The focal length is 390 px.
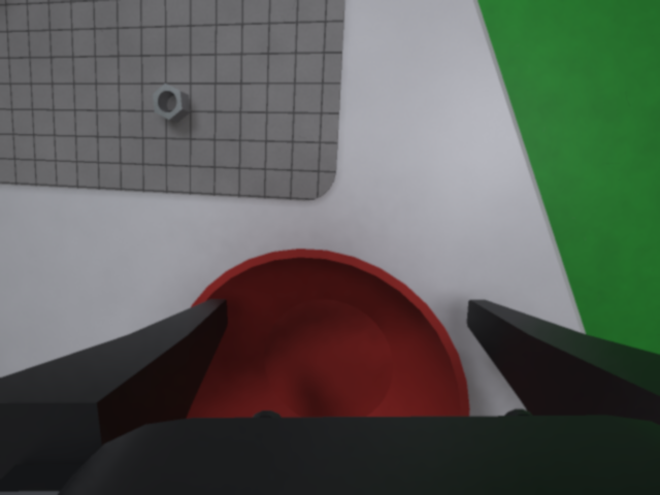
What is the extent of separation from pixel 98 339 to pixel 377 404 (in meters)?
0.140

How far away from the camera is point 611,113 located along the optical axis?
74.6 centimetres

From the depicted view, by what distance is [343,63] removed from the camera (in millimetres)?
157

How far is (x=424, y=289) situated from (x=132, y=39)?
0.166 m

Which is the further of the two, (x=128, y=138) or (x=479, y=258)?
(x=128, y=138)

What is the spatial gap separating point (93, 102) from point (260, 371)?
0.471ft

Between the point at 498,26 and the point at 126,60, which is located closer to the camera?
the point at 126,60

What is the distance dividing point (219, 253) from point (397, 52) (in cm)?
11.2

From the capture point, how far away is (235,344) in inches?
6.56

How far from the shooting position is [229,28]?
16.3 centimetres

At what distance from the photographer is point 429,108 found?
153 millimetres

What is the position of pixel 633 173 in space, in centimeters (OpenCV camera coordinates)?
(58.1, -14.1, 75.1)

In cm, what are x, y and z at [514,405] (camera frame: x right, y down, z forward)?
(7.5, 6.5, 16.0)

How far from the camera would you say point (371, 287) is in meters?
0.147

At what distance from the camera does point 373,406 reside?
0.551 ft

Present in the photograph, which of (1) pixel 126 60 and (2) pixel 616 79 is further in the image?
(2) pixel 616 79

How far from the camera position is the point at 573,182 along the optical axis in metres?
0.772
